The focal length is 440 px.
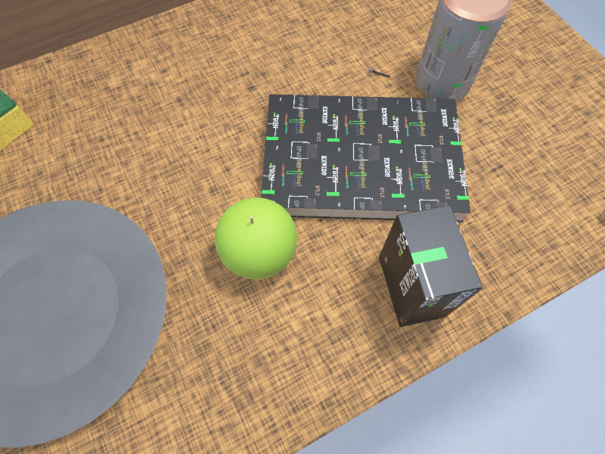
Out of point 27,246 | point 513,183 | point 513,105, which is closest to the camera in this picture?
point 27,246

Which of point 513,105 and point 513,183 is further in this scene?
point 513,105

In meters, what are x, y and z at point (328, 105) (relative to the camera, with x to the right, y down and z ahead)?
(0.029, -0.134, 0.492)

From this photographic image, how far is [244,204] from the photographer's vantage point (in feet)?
1.291

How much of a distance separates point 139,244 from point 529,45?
523mm

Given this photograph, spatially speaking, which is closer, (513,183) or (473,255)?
(473,255)

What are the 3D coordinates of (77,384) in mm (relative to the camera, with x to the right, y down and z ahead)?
(-195, 137, 385)

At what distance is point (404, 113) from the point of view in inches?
19.17

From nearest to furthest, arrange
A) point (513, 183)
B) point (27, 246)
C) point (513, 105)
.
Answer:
point (27, 246) → point (513, 183) → point (513, 105)

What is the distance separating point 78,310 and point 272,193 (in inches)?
8.45

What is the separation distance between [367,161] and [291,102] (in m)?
0.111

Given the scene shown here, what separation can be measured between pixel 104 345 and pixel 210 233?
0.142m

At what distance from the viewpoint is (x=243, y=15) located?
581 mm

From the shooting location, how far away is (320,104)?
49.2cm

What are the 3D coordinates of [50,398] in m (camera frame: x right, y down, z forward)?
(-0.216, 0.147, 0.380)

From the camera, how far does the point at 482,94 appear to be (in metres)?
0.525

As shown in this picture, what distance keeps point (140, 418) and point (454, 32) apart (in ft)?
1.503

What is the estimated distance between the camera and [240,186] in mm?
476

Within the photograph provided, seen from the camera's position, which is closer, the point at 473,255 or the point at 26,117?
the point at 473,255

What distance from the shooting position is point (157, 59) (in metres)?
0.550

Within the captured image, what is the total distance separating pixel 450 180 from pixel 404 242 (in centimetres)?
14.0

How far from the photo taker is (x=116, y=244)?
437 millimetres

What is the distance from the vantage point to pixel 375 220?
1.504 feet
